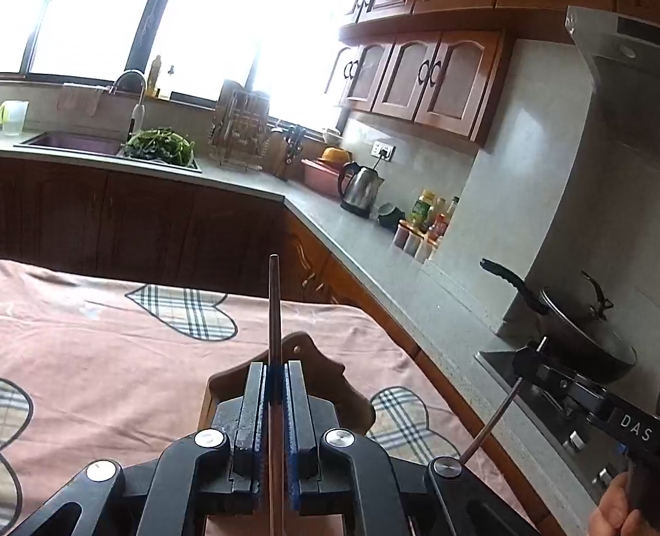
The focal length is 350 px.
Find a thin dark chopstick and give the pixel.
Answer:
(274,319)

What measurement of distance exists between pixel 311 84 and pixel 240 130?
679 mm

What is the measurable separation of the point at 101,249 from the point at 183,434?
1.160 metres

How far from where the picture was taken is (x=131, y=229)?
3.992 feet

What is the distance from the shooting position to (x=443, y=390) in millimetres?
652

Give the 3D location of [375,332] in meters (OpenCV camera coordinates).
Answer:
(0.099, 0.136, 0.741)

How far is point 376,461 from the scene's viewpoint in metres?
0.074

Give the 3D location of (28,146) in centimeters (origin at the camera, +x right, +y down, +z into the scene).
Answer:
(-113.9, -50.3, 92.8)

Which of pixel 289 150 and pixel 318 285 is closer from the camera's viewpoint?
pixel 318 285

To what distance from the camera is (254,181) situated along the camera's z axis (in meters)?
1.492

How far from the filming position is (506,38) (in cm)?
86.0

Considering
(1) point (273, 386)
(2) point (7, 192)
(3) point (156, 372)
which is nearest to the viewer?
(1) point (273, 386)

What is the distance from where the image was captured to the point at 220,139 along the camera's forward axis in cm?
155.2

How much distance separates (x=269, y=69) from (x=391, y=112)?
951mm

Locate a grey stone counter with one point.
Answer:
[345, 217]

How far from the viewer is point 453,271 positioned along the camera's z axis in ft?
3.526

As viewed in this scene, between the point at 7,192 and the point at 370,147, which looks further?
the point at 370,147

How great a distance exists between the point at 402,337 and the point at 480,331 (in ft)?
0.818

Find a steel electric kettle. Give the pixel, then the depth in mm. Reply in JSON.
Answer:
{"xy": [360, 189], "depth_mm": 1610}

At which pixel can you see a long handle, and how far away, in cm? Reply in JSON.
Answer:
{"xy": [515, 280], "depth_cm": 68.8}

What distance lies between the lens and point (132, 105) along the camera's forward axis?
4.606 feet
